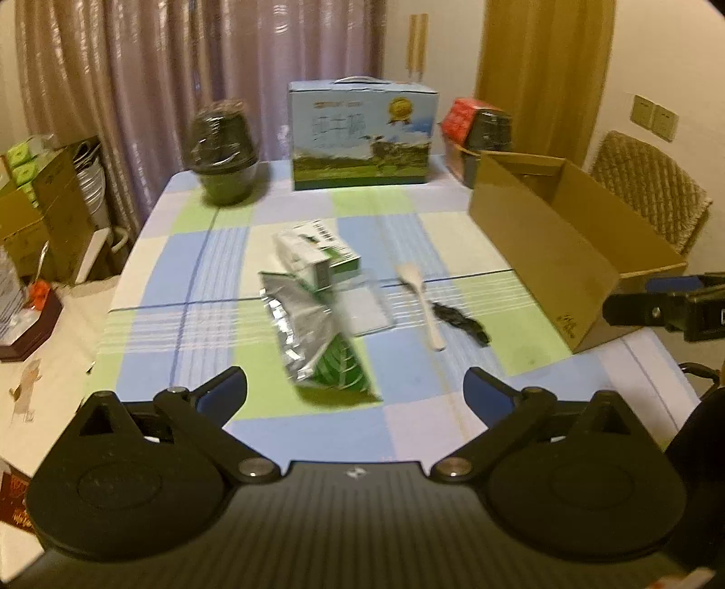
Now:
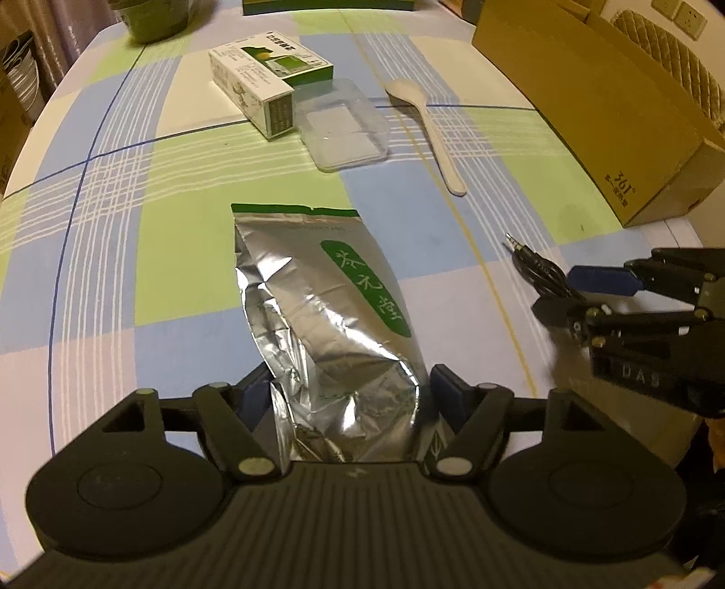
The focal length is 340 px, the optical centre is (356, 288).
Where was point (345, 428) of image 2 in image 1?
hidden
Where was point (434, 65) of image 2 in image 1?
[434, 243]
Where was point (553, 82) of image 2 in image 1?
[521, 247]
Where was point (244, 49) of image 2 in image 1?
[298, 235]
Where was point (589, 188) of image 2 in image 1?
[546, 328]
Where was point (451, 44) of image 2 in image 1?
[450, 217]
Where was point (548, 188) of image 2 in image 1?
[509, 335]
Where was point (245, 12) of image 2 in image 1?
[295, 188]
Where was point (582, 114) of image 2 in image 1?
[540, 271]
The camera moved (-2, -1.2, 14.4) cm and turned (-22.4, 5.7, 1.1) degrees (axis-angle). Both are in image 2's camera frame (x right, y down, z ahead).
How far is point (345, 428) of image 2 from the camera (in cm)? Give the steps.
Match in image 1: hidden, so can't triangulate
Depth by eye ≈ 12.2 cm
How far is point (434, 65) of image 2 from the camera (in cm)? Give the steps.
Match in image 1: (434, 243)
Lens distortion: too large to triangulate
Depth by eye ≈ 32.8 cm
